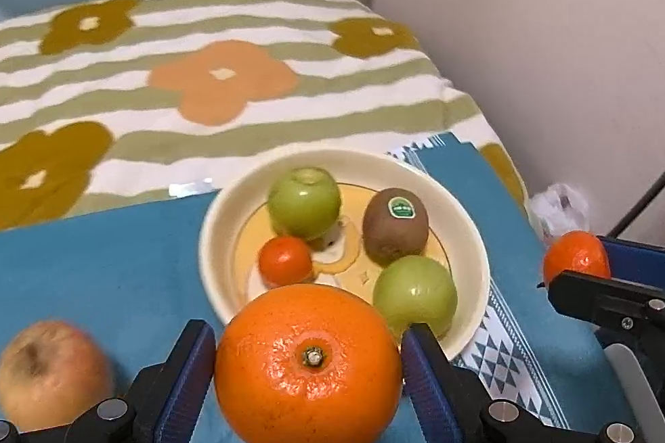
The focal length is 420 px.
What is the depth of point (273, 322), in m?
0.113
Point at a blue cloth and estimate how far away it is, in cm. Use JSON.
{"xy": [96, 283], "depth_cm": 27.6}
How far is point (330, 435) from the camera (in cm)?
10.0
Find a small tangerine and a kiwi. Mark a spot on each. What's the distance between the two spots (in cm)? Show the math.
Small tangerine: pixel (286, 261), depth ~ 26.6 cm
Kiwi: pixel (397, 226), depth ~ 28.4 cm
Difference across the image ~ 7.9 cm
Depth difference = 28.4 - 26.6 = 1.8 cm
Distance = sqrt(difference across the image**2 + depth difference**2) = sqrt(7.9**2 + 1.8**2) = 8.1 cm
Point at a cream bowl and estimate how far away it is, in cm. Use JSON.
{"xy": [215, 243], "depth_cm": 27.5}
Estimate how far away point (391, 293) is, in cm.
24.5
